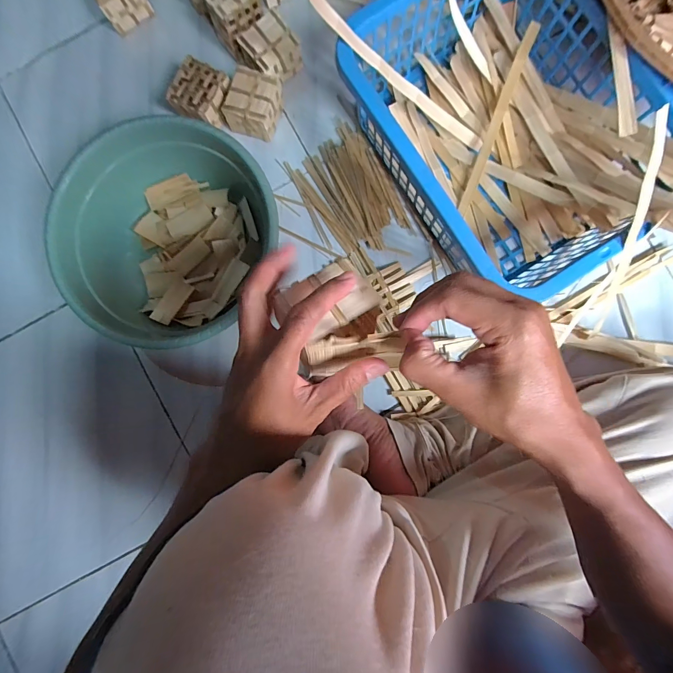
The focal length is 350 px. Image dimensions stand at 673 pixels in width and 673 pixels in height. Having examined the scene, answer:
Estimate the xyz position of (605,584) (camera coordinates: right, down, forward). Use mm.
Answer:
(211, 195, 271)

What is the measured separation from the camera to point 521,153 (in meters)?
0.520

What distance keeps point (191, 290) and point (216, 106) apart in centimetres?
27.3

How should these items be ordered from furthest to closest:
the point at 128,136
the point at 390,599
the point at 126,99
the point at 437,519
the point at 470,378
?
1. the point at 126,99
2. the point at 128,136
3. the point at 437,519
4. the point at 470,378
5. the point at 390,599

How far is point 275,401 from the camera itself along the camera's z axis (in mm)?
229

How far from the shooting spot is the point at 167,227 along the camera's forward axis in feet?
1.730

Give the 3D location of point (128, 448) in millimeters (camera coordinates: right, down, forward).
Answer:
(-331, 178, 551)

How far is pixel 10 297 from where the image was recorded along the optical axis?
0.552 metres

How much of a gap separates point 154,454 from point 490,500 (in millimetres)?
493

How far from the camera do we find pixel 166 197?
0.530 m

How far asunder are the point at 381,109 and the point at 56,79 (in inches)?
21.28

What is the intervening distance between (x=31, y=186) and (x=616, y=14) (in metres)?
0.821

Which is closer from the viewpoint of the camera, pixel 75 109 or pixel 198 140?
pixel 198 140

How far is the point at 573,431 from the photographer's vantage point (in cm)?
21.0

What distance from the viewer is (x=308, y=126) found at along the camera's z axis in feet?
1.817

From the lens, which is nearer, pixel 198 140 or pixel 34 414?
pixel 198 140

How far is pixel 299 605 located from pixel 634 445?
0.469 meters

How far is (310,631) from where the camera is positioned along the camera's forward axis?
0.101m

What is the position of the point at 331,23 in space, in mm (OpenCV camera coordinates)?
(-6, -359, 396)

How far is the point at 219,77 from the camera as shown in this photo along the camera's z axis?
505 millimetres

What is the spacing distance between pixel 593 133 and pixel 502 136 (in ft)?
0.376

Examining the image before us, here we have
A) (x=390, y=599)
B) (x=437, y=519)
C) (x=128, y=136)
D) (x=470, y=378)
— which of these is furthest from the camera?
(x=128, y=136)

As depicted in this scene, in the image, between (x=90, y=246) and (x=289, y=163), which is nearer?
(x=90, y=246)
